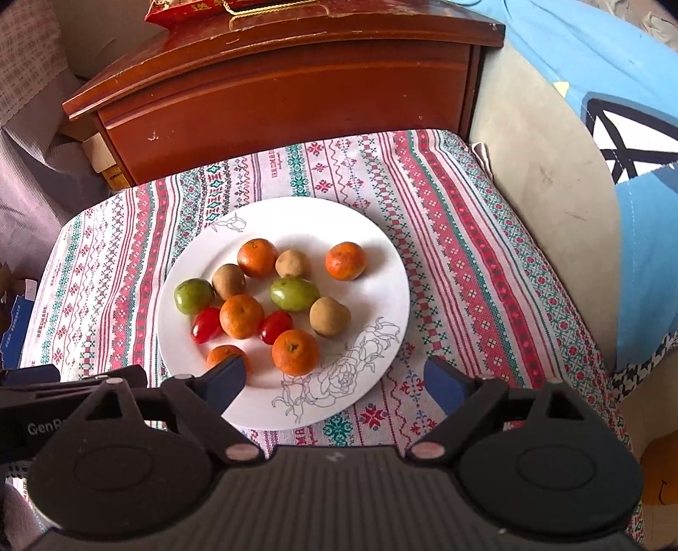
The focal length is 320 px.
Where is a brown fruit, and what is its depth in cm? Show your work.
Position in the image: (330, 318)
Edge pixels: (311, 306), (346, 329)
Apparent size = sqrt((346 - 311)**2 + (329 - 306)**2) = 42 px
Physical size ~ 2.9 cm
Depth = focal length * physical size / apparent size = 320 * 2.9 / 42 = 22.1 cm
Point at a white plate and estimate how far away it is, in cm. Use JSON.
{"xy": [274, 400], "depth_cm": 20.2}
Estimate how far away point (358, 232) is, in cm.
27.0
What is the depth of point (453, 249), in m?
0.27
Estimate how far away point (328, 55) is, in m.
0.26
